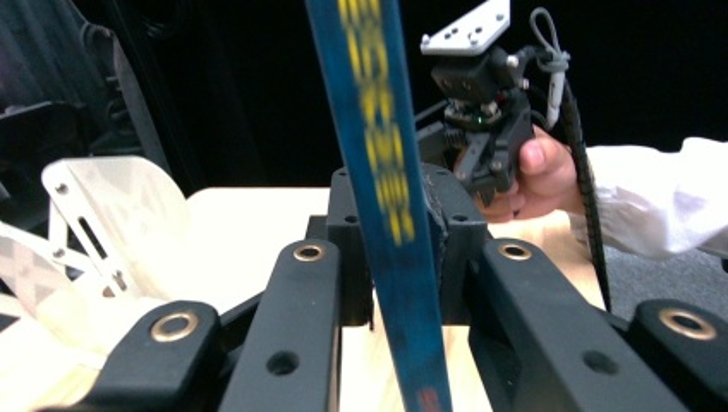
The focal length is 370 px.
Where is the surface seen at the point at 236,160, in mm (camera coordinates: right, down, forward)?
(-531, -190, 1543)

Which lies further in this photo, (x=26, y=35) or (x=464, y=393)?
(x=26, y=35)

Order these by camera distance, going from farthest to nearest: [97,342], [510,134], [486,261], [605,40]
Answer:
[605,40] → [97,342] → [510,134] → [486,261]

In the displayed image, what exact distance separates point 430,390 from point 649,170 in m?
0.351

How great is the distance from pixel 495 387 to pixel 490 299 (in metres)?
0.018

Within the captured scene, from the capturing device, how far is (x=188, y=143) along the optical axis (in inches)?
59.33

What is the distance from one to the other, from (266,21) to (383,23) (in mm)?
1363

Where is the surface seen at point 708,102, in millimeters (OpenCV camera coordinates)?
(863, -262, 930)

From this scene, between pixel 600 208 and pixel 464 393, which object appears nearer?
pixel 464 393

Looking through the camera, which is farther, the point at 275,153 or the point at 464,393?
the point at 275,153

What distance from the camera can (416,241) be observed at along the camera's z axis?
6.5cm

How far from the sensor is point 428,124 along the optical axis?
1.036 feet

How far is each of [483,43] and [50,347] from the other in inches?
19.16

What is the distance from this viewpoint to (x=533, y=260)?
0.243ft

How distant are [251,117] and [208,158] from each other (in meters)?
0.300

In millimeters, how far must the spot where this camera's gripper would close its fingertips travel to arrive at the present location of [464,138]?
193

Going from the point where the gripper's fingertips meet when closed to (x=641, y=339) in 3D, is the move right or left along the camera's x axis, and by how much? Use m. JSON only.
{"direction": "right", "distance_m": 0.039}

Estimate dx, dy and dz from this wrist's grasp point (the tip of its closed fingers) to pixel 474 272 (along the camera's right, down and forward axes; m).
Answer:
(0.020, 0.019, -0.026)

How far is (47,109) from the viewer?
1584 mm

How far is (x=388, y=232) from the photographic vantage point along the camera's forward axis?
6.4 cm

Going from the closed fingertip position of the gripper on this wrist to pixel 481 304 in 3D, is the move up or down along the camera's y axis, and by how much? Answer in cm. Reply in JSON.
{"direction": "down", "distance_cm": 2.6}

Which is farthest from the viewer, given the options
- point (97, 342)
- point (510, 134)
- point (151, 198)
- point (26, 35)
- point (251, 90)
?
point (26, 35)

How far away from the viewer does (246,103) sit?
4.613 ft

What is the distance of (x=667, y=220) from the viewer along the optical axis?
12.75 inches

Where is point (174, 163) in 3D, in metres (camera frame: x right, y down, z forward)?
(-0.765, -0.171, 1.494)

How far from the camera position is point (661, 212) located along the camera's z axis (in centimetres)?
32.2

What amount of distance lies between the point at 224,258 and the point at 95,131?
1.849 meters
